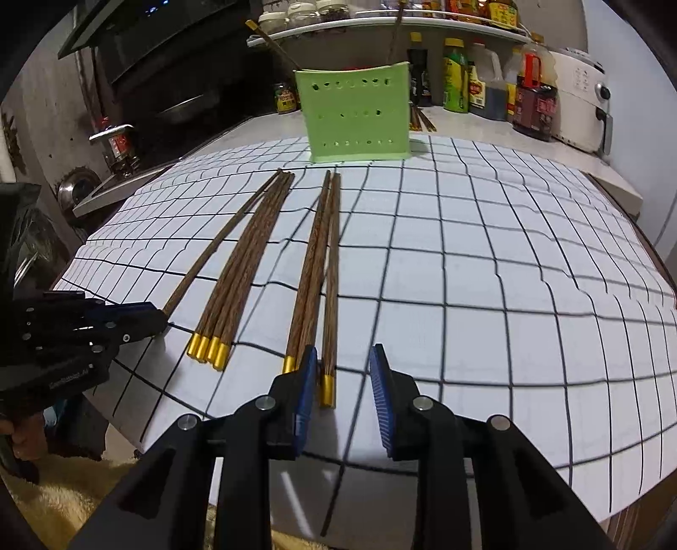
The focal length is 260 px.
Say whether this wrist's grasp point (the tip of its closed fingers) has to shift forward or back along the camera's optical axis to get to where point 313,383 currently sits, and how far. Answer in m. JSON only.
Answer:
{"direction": "back", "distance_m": 0.025}

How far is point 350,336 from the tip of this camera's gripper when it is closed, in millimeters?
18

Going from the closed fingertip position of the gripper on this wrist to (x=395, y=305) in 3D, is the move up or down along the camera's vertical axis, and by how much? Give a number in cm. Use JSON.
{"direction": "up", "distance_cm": 2.7}

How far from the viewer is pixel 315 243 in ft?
0.65

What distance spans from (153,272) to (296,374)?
20.9cm

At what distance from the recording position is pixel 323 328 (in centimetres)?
14.9

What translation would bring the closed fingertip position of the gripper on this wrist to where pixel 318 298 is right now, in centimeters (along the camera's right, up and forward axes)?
(-1.6, 3.1, 3.5)

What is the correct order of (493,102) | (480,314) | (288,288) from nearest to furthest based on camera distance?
(480,314) < (288,288) < (493,102)

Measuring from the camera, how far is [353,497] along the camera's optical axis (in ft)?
0.29

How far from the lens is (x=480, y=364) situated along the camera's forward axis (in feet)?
0.40

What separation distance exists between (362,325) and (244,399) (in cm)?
7.8

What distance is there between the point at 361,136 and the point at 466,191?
150 millimetres

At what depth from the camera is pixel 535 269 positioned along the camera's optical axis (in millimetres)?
156

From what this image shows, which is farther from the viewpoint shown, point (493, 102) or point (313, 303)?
point (493, 102)

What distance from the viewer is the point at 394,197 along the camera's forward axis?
23.8 centimetres

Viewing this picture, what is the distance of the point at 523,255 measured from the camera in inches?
6.58

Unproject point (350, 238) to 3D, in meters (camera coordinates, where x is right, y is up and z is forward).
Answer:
(0.006, 0.040, 0.201)

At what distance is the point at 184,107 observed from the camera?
528 millimetres

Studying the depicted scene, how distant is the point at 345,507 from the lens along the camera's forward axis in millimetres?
84

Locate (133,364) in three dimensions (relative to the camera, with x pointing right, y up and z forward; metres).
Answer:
(-0.155, -0.056, 0.142)

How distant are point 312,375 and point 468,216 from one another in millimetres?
192

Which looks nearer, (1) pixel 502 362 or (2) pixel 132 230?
(1) pixel 502 362

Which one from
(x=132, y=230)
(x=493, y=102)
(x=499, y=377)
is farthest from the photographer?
(x=493, y=102)

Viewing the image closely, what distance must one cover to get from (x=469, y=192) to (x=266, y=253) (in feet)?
0.68

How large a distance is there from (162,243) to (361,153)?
0.27 metres

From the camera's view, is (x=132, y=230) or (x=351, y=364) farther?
(x=132, y=230)

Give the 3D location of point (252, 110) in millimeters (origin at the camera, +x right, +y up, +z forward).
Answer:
(-330, 665, 760)
